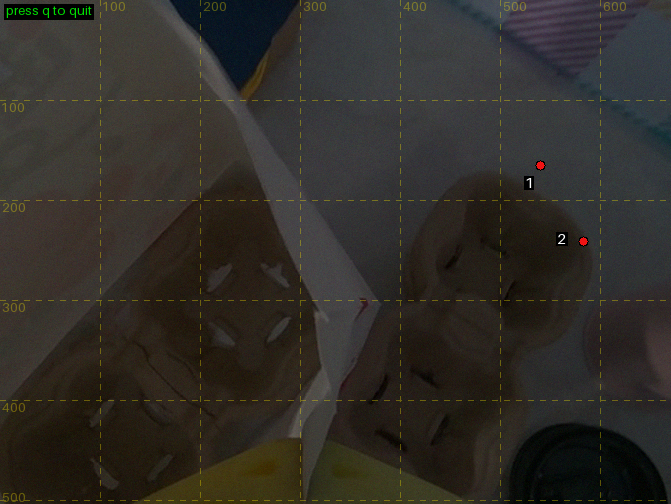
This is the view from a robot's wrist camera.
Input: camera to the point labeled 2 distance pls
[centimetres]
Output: 38.4
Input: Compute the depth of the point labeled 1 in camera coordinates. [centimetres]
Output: 50.4
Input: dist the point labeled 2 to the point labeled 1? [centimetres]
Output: 13.9
